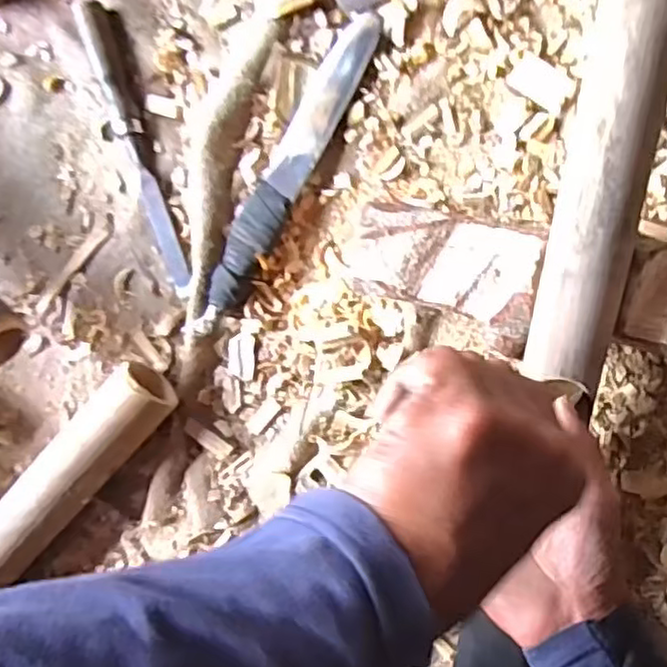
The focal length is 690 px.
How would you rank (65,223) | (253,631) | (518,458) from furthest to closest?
1. (65,223)
2. (518,458)
3. (253,631)

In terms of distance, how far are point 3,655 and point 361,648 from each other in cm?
10.5

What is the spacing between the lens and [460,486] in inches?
9.41

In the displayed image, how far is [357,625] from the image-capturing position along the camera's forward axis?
0.742 ft

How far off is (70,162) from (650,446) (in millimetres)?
534

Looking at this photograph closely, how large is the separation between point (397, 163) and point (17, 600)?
0.429m

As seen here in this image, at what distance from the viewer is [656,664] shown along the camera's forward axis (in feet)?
1.065

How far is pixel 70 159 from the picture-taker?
0.645m

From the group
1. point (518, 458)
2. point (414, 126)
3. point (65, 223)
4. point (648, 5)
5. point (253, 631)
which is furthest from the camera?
point (65, 223)

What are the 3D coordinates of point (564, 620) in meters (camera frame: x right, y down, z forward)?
(0.124, 0.155, 0.342)

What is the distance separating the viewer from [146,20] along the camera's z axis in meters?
0.628

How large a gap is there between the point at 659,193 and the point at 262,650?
1.478 feet

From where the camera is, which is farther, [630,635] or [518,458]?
[630,635]

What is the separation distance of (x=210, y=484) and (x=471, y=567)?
0.380 metres

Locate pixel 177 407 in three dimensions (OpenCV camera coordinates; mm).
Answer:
(-124, 64, 594)

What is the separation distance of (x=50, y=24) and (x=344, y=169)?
0.909ft

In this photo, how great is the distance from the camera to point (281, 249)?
0.588 meters

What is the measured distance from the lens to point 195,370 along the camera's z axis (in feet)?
1.949

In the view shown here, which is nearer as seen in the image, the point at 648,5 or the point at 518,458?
the point at 518,458

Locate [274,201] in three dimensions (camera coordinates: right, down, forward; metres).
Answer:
(-0.042, -0.102, 0.580)

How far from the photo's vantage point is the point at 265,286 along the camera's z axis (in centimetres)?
58.5

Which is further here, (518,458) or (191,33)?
(191,33)

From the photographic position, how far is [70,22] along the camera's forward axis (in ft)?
2.095
